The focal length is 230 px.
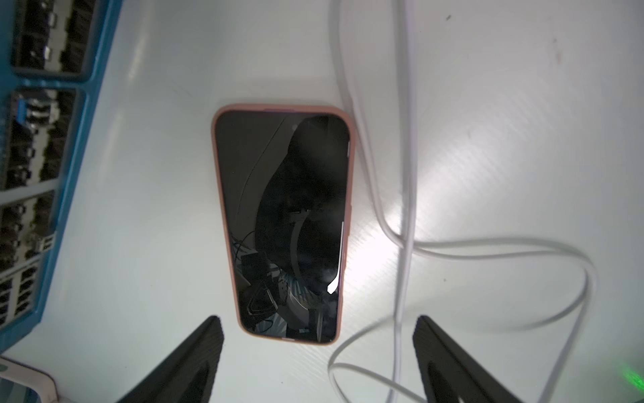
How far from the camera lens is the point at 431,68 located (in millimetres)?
107

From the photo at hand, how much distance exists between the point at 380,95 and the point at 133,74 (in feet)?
0.447

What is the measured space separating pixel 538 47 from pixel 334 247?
0.131 m

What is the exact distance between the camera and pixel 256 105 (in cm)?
12.1

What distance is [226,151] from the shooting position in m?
0.129

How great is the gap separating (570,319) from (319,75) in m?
0.208

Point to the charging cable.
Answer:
(413, 157)

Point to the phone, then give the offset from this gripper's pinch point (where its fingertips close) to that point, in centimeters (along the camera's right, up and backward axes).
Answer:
(281, 222), offset (-2.2, 3.7, -4.3)

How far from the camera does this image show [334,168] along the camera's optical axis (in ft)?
0.408

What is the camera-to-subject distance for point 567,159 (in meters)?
0.113

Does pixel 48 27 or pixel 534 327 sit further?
pixel 534 327

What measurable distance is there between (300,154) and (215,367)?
97 mm

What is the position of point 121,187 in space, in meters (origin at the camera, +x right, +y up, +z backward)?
(-0.131, 0.006, -0.152)

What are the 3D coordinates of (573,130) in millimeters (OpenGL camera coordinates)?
(124, 31, -109)

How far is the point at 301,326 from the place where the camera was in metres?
0.164

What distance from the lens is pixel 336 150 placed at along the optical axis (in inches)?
4.77

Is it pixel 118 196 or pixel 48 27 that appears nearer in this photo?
pixel 48 27

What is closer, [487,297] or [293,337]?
[487,297]

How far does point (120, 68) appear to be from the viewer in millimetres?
126
